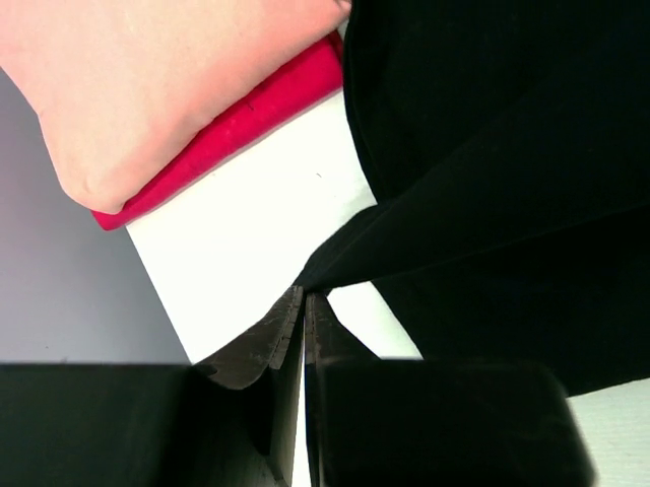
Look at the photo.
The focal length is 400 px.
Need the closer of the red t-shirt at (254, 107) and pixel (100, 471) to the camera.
pixel (100, 471)
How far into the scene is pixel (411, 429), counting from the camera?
about 3.1 cm
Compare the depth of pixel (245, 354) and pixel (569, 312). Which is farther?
pixel (569, 312)
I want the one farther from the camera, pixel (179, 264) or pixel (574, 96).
pixel (179, 264)
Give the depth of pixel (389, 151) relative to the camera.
about 19.5 cm
